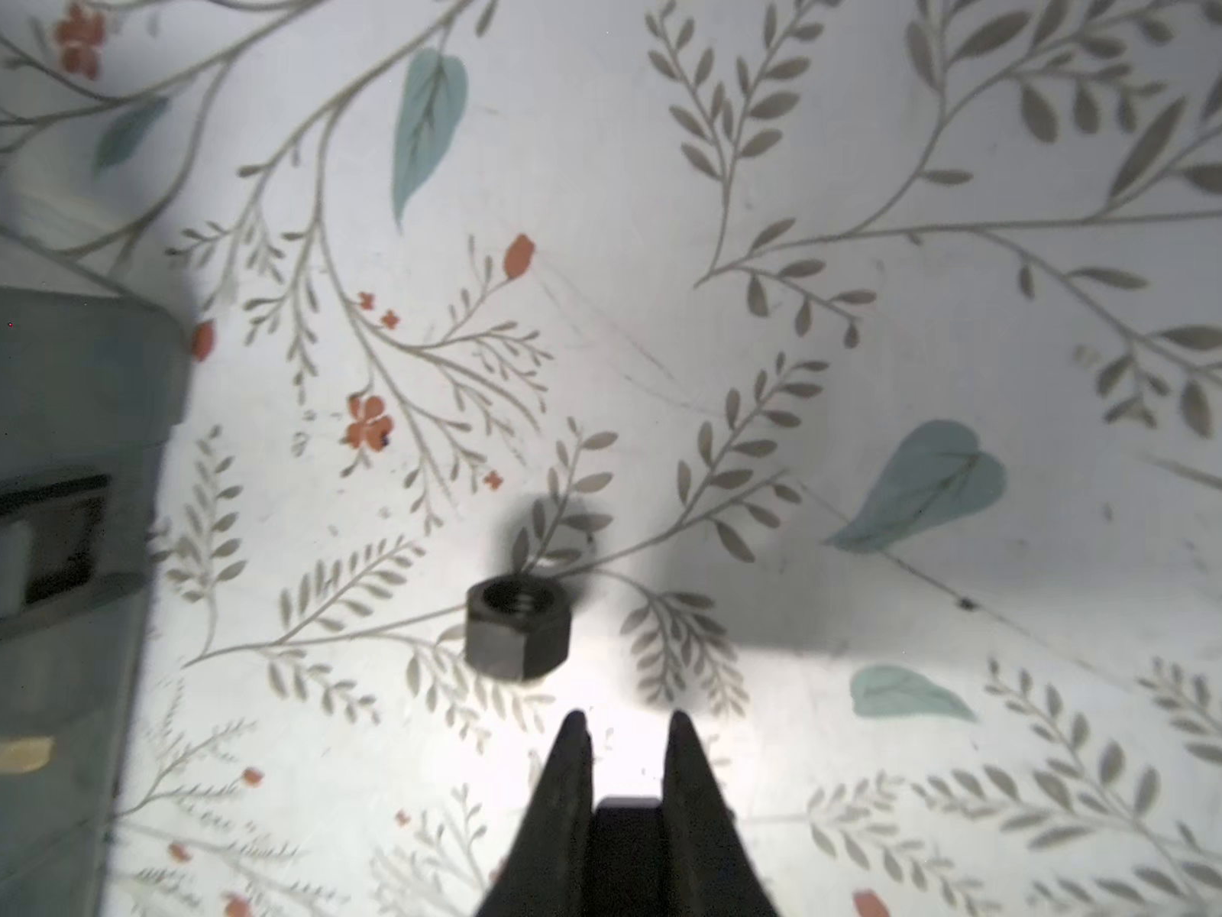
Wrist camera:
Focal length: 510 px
I'd like to know the width of the black nut. Measure in centimetres. -> 2.0 cm.
Find the depth of the black nut. Measure in centimetres. -> 10.4 cm.
